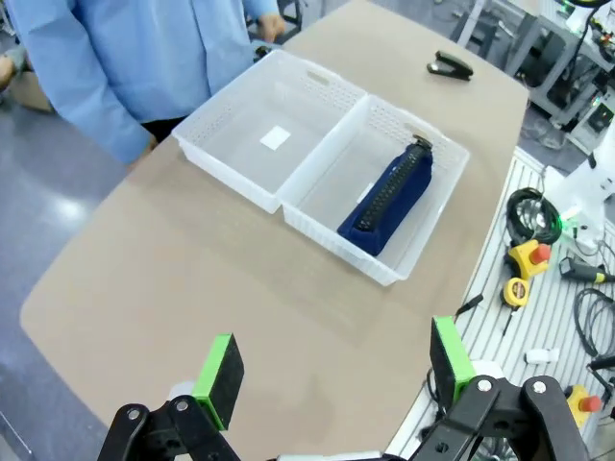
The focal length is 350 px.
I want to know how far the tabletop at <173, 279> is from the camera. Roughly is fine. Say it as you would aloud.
fifty centimetres
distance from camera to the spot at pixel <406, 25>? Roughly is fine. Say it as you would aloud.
eighty-six centimetres
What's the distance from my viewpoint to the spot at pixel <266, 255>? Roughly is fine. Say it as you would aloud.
fifty-three centimetres
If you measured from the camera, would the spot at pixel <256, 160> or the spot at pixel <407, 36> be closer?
the spot at pixel <256, 160>
